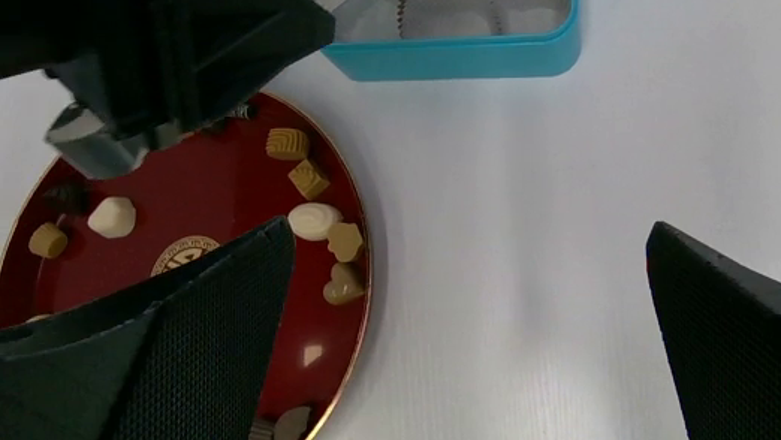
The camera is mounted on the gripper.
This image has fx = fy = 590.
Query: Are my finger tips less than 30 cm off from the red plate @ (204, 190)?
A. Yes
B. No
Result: B.
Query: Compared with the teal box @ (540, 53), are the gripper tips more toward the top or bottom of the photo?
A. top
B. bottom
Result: B.
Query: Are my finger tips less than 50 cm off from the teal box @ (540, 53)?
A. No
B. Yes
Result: B.
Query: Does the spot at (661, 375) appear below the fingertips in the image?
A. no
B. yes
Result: B.
